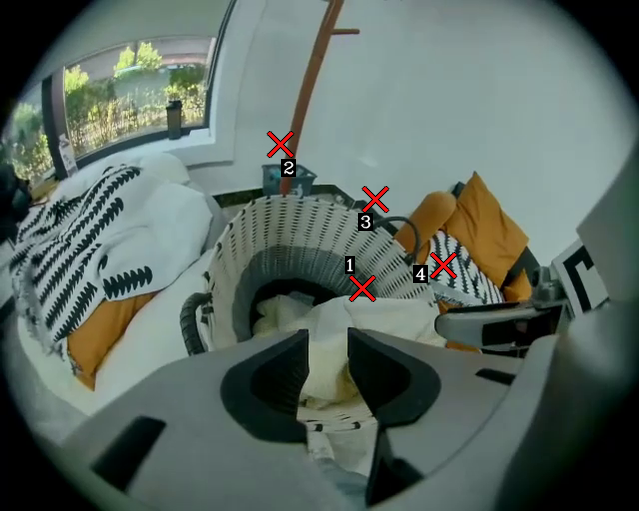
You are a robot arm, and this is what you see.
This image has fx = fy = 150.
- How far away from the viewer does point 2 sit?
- Approximately 72.7 centimetres.
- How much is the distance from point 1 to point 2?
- Approximately 87.2 centimetres.
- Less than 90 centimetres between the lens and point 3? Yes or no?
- No.
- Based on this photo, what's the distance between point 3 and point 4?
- Approximately 88.5 centimetres.
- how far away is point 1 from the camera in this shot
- Approximately 42.2 centimetres.
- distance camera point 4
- Approximately 42.8 centimetres.
